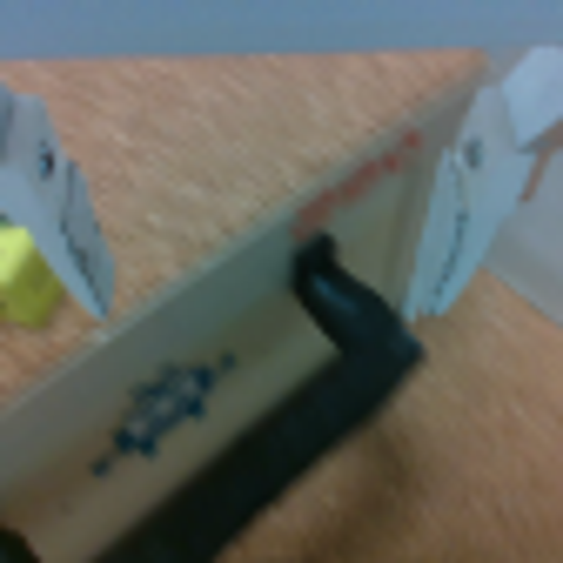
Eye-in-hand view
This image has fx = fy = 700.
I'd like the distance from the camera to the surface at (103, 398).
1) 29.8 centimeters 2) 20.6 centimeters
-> 1) 29.8 centimeters
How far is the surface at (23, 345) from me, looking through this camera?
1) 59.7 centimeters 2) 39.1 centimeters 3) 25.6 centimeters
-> 3) 25.6 centimeters
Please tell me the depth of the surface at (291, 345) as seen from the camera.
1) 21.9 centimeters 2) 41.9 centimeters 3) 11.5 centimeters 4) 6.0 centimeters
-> 2) 41.9 centimeters
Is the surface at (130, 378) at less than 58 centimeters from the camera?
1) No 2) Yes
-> 2) Yes
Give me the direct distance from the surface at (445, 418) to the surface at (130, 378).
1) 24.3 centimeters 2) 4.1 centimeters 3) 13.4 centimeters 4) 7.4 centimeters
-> 1) 24.3 centimeters
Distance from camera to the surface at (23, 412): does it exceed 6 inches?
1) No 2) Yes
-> 2) Yes
